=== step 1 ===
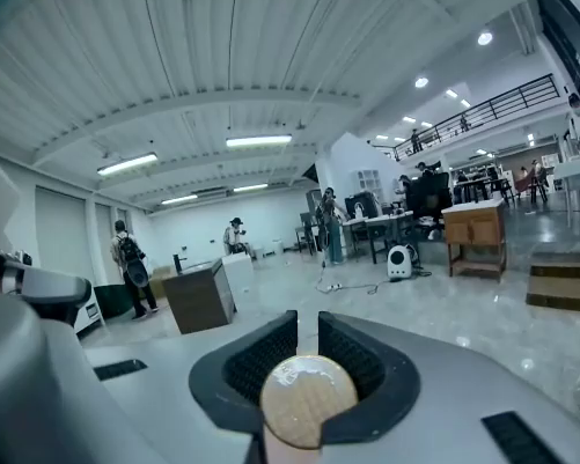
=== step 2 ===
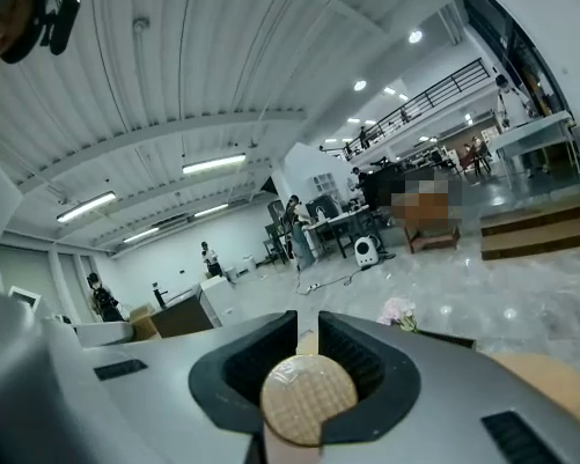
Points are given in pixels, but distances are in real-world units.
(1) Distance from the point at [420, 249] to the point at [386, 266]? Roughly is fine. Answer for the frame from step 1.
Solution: ~0.6 m
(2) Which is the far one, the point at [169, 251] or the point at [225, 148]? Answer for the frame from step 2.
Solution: The point at [169, 251]
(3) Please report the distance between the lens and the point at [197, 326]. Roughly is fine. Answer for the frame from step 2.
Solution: ~1.4 m
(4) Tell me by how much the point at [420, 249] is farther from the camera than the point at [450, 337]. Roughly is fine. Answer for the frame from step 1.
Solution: ~1.4 m
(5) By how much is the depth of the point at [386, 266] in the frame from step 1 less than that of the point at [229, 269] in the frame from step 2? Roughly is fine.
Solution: 2.8 m
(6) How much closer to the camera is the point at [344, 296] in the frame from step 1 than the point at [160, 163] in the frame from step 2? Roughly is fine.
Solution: 0.7 m
